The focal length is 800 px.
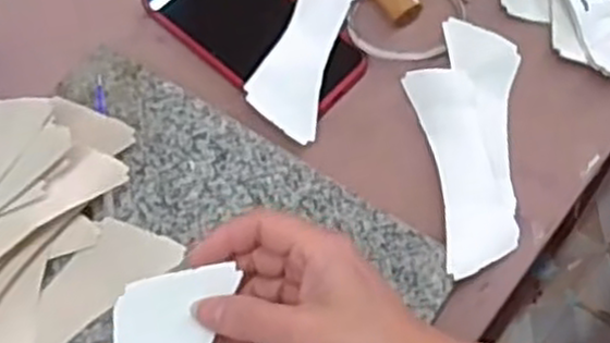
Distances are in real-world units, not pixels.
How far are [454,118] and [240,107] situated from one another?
14.7 cm

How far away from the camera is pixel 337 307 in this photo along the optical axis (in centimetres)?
37.2

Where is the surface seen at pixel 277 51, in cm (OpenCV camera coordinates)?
(-1.8, -8.5, 57.1)

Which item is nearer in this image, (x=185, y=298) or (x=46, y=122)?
(x=185, y=298)

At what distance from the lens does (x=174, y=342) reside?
1.316 ft

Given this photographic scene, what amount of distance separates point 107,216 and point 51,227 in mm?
35

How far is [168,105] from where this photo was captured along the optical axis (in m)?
0.555

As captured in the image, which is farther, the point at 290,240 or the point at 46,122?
the point at 46,122

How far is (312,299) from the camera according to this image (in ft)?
1.255

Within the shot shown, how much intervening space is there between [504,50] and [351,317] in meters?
0.267

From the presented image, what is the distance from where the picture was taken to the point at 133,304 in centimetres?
40.7

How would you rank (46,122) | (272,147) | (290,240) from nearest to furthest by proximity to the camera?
(290,240) → (46,122) → (272,147)

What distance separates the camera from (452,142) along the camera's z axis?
1.760 ft

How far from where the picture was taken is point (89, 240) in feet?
1.702

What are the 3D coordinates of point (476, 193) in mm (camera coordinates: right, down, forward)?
(114, 14, 519)

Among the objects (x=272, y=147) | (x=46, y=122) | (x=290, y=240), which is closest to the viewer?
(x=290, y=240)

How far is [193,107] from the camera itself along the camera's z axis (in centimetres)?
55.3

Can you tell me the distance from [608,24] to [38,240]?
0.401 m

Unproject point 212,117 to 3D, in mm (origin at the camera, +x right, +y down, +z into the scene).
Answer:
(-60, -37, 549)

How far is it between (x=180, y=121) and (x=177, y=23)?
0.091 meters

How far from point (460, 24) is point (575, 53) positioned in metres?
0.085

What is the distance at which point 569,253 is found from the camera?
1.176 meters
